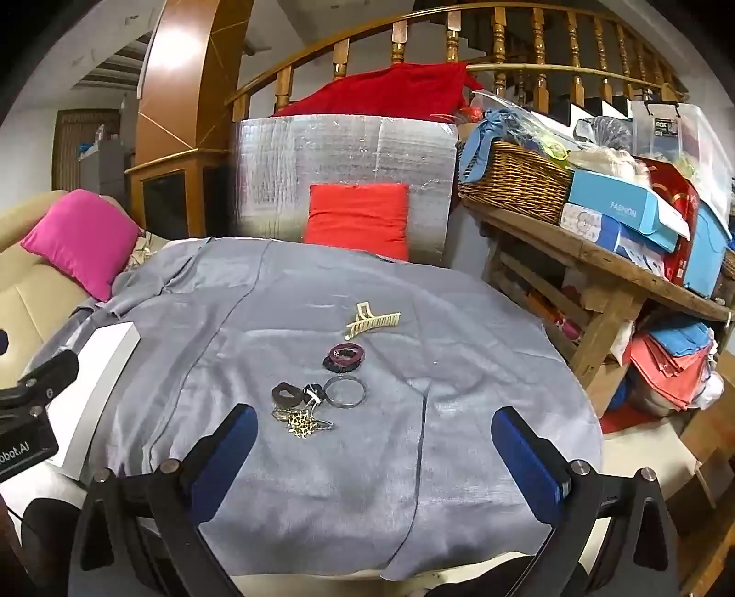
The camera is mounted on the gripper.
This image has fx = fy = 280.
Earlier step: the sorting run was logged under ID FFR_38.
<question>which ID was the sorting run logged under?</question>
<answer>The sorting run was logged under FFR_38.</answer>
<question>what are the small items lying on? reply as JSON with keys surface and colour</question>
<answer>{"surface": "cloth", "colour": "grey"}</answer>
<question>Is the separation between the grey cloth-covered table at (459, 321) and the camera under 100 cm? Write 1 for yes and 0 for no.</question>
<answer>1</answer>
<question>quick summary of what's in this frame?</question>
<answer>A two-jaw robot gripper faces a small group of hair accessories and jewellery-like items in a cluttered room with cushions, a wooden bench and a staircase railing.</answer>
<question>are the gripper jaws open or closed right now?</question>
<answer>Open</answer>
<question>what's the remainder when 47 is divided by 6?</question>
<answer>5</answer>
